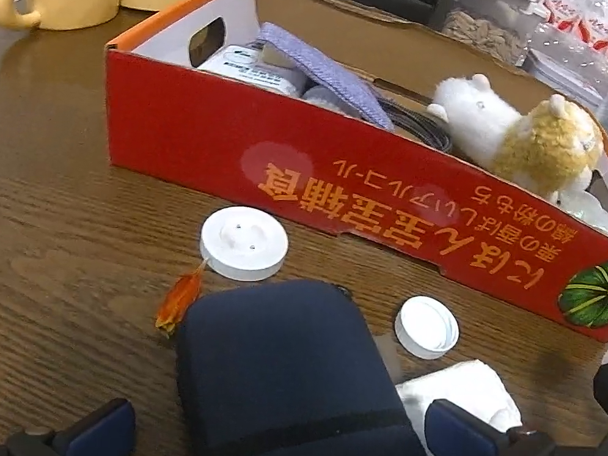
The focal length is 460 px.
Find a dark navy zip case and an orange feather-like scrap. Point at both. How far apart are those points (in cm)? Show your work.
Dark navy zip case: pixel (285, 390), depth ≈ 13.9 cm
Orange feather-like scrap: pixel (178, 305), depth ≈ 17.9 cm
Difference in the image plane ≈ 4.9 cm
Depth difference = 17.9 − 13.9 = 4.0 cm
Total distance = √(difference in the image plane² + depth difference²) = √(4.9² + 4.0²) = 6.3 cm
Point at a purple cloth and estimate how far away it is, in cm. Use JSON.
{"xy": [333, 73], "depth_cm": 24.8}
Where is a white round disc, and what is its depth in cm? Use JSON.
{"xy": [243, 245], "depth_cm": 20.4}
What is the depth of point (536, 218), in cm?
18.5
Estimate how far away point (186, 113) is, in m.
0.194
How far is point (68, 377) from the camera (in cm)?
15.7
